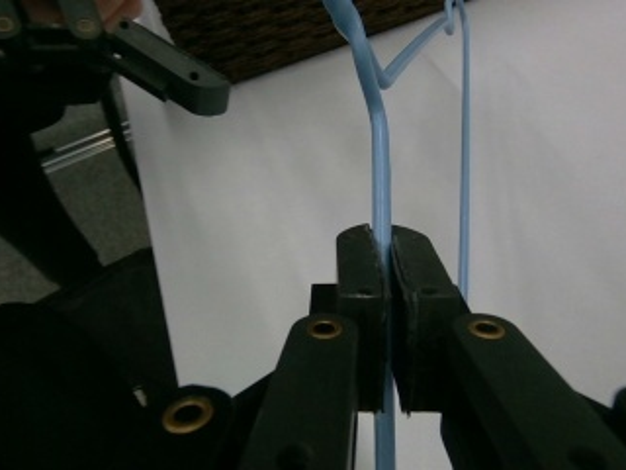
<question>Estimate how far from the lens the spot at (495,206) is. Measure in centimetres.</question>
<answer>Around 24.8 centimetres.</answer>
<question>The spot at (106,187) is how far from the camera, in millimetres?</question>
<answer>Around 1236 millimetres.</answer>
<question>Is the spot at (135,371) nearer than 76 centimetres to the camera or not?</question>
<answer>Yes.</answer>
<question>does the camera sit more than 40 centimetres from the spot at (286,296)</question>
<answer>No.</answer>
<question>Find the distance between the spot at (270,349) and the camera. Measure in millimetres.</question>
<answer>Around 230 millimetres.</answer>
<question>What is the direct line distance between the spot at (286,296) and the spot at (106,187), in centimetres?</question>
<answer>Around 115.4 centimetres.</answer>
